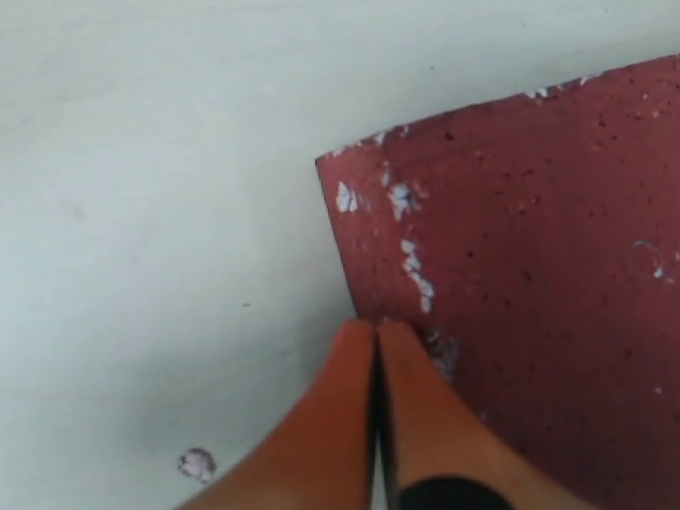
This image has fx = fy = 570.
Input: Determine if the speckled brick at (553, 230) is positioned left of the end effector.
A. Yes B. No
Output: B
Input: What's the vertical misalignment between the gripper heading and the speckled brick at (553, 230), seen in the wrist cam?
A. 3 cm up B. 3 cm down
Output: A
